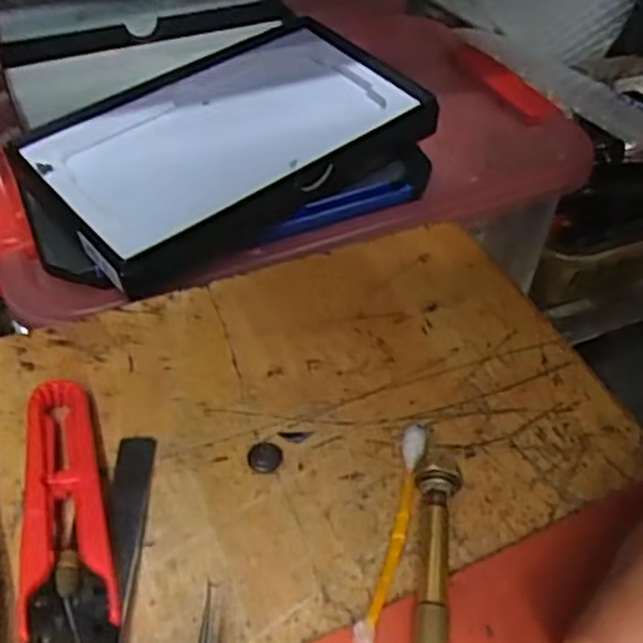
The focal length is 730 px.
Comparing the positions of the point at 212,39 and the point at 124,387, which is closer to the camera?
the point at 124,387

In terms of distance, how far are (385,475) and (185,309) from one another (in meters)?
0.098

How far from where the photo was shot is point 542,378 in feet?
0.815

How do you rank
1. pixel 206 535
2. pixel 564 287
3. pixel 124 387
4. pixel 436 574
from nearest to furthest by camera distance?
pixel 436 574 → pixel 206 535 → pixel 124 387 → pixel 564 287

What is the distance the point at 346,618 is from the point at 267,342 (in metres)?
0.102

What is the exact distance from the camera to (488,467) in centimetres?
22.4

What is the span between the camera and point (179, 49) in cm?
43.8

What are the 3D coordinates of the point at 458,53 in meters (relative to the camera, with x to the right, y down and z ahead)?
(0.087, -0.169, 0.460)

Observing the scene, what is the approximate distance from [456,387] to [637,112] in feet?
0.963

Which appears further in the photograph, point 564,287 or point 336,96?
point 564,287

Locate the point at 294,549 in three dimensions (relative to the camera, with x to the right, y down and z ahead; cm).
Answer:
(-0.8, 6.5, 20.4)

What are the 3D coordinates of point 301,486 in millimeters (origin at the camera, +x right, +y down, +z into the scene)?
(-6, 50, 218)

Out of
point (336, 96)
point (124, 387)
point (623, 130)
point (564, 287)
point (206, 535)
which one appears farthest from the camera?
point (564, 287)

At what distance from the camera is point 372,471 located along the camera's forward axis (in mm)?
222

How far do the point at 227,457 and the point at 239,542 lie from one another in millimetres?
29

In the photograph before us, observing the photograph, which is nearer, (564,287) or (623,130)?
(623,130)

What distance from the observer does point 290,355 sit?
0.836 ft

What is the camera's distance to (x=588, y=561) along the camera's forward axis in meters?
0.192

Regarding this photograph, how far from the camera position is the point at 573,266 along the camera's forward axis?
47.9 cm

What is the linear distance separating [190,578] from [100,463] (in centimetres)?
4.8

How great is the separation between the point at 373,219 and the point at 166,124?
0.106 m

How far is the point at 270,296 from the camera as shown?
0.902 feet

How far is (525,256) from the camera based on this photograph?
0.432 m
